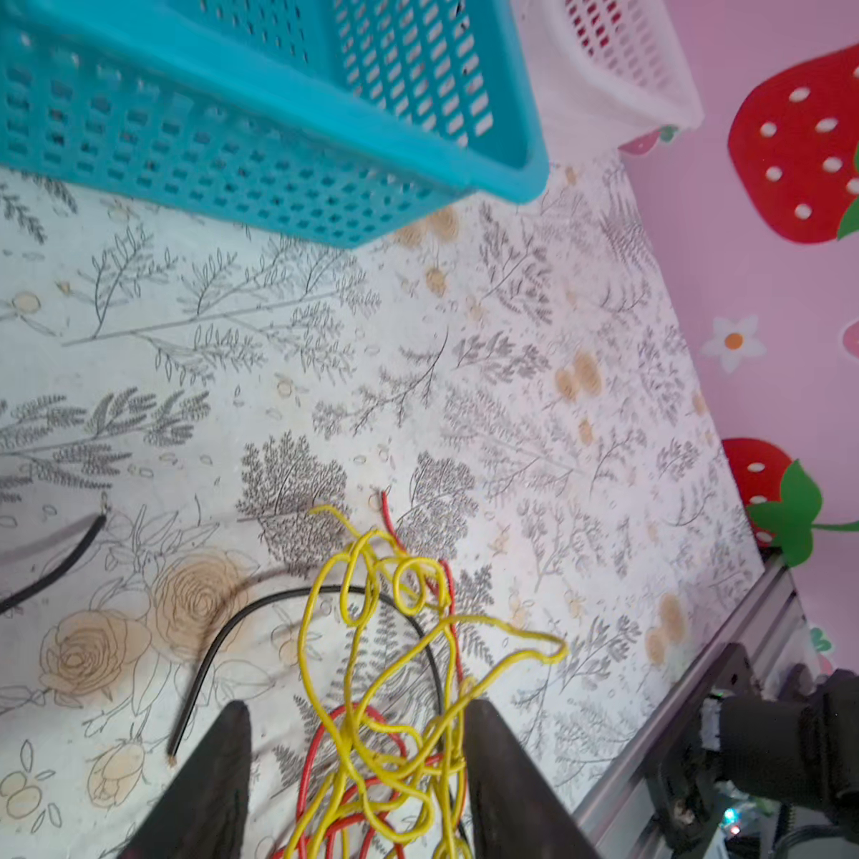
**Question:** is the teal basket at (x=317, y=120) left of the jaws
**Answer:** Yes.

**Question:** Approach-axis distance from fingertips to the teal basket at (x=317, y=120), please. Use a full sentence.
**Answer:** Moving straight along its axis, the tool tip reaches the level of the teal basket at (x=317, y=120) after 10.8 cm.

**Question:** How far above or below the gripper's pointing line does the white basket at (x=636, y=99) sit in the in-hand camera? Use a full sentence.
**Answer:** The end-effector-frame vertical offset from the gripper line to the white basket at (x=636, y=99) comes out to 14.0 cm up.

**Question:** In the image seen by the wrist camera, must the arm shift upward or downward to aim at the teal basket at (x=317, y=120)? Use a full sentence.
**Answer:** To point straight at the teal basket at (x=317, y=120), the robot's hand shifts in its camera picture up.

